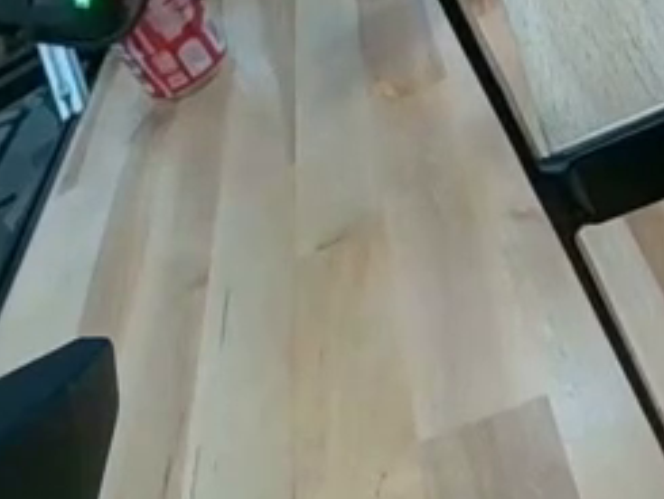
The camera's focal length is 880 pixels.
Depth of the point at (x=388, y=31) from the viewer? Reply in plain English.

Relative to the camera, the point at (x=388, y=31) sits at a depth of 52.3 cm.

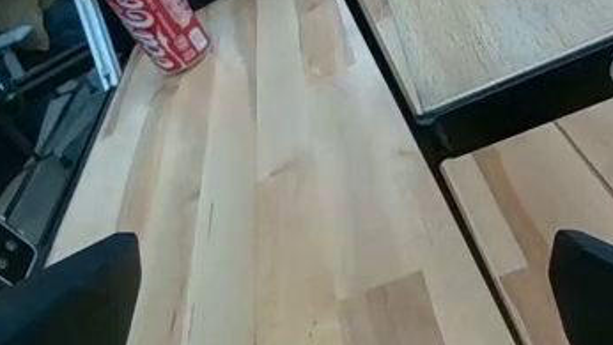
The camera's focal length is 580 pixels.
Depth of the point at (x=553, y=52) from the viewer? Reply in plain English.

Relative to the camera, the point at (x=553, y=52) sits at a depth of 10.1 cm.

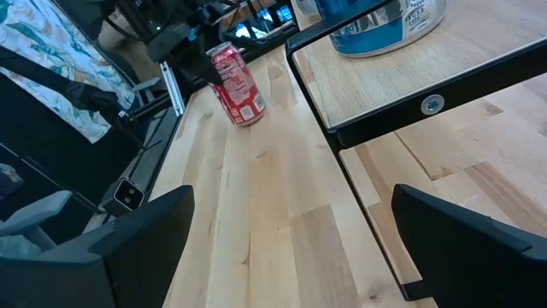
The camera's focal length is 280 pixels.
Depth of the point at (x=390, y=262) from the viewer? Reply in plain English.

Relative to the camera, the point at (x=390, y=262) sits at a depth of 20.9 cm.

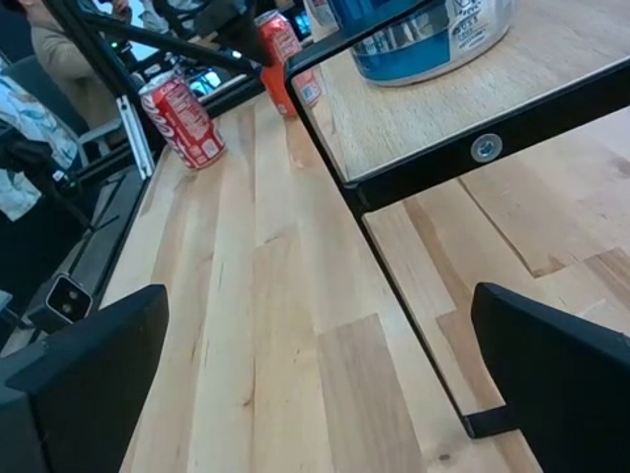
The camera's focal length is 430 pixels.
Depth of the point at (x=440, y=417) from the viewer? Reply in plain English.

Relative to the camera, the point at (x=440, y=417) sits at a depth of 21.5 cm.

